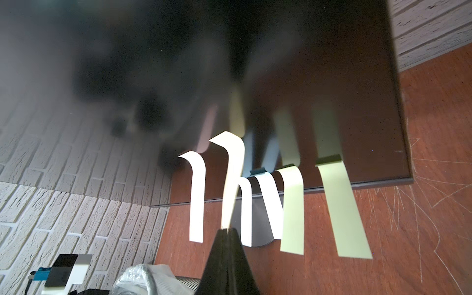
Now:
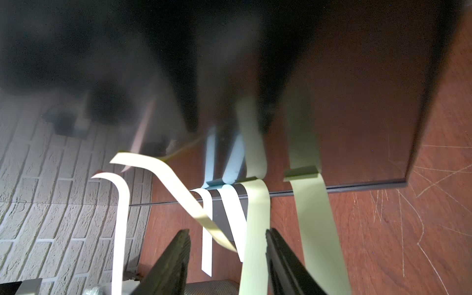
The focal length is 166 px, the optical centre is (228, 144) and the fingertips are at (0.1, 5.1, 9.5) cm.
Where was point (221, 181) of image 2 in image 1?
[262, 169]
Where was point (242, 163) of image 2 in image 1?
[278, 155]
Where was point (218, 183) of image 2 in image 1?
[259, 171]
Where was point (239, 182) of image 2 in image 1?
[277, 169]
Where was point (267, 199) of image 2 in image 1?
[302, 183]
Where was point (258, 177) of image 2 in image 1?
[294, 164]
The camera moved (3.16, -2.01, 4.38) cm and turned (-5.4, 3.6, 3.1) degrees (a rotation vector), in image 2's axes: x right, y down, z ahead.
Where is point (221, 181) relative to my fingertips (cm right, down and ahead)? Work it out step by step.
Same point in image 1: (262, 169)
Lens distortion: small
Corrected for the turn = (262, 169) rotated by (5.4, -3.6, -3.1) degrees = (252, 151)
Disparity in x = 252 - 221 = 31 px
Pixels from centre = 252 - 228 = 24 px
Depth = (focal length · move right - pixels from centre · move ahead) / disparity = (166 · 3.16 - 24 · 4.38) / 31 = (524.56 - 105.12) / 31 = 419.44 / 31 = 13.5 cm
Right of the camera ≈ -0.6 cm
Down from the camera ≈ 2.8 cm
Offset = (right, down, depth) - fingertips = (-0.6, 2.8, 13.5) - (0.1, 5.1, 9.5) = (-0.7, -2.3, 4.0) cm
Is that point where the fingertips would close? no
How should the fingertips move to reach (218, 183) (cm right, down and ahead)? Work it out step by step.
Same point in image 1: (259, 171)
Lens distortion: small
Corrected for the turn = (259, 171) rotated by (5.4, -3.6, -3.1) degrees = (249, 154)
Disparity in x = 249 - 218 = 31 px
Pixels from centre = 249 - 228 = 21 px
Depth = (focal length · move right - pixels from centre · move ahead) / disparity = (166 · 3.16 - 21 · 4.38) / 31 = (524.56 - 91.98) / 31 = 432.58 / 31 = 14.0 cm
Right of the camera ≈ -0.8 cm
Down from the camera ≈ 3.0 cm
Offset = (right, down, depth) - fingertips = (-0.8, 3.0, 14.0) - (0.1, 5.1, 9.5) = (-0.9, -2.1, 4.5) cm
Is that point where the fingertips would close? no
